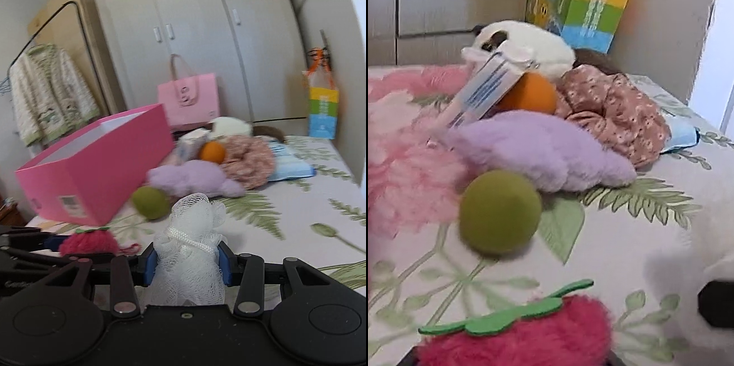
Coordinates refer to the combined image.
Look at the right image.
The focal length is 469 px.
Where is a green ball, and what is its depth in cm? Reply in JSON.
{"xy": [500, 212], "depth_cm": 21.9}
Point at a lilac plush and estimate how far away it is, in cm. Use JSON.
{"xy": [546, 153], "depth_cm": 25.0}
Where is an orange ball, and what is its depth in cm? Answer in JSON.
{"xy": [533, 93], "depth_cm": 31.0}
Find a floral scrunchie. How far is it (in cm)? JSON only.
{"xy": [612, 115], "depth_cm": 32.4}
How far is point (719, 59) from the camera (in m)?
0.63
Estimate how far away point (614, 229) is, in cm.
26.7
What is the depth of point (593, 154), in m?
0.28
